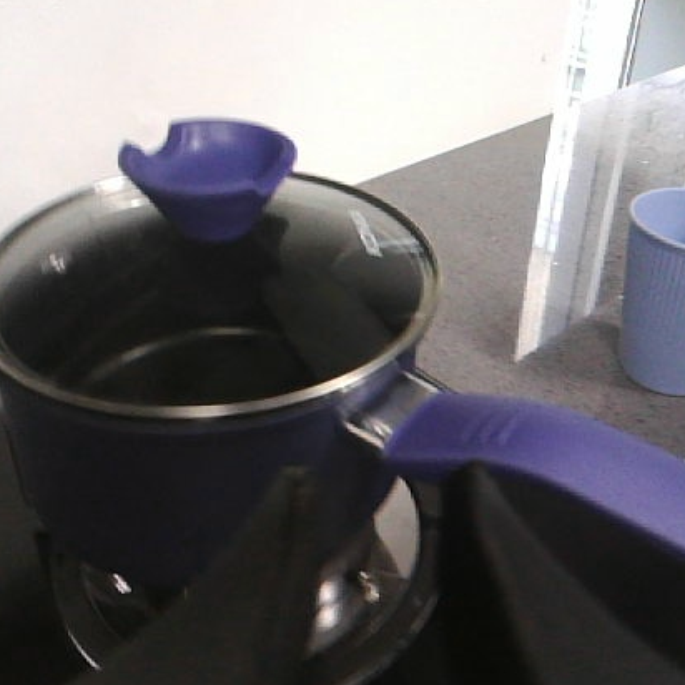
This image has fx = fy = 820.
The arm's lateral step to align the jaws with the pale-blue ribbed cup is 0.162 m to the right.
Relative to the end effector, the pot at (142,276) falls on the left.
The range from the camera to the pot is 0.293 m.
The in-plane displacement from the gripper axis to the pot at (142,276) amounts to 0.084 m to the left and 0.025 m down.
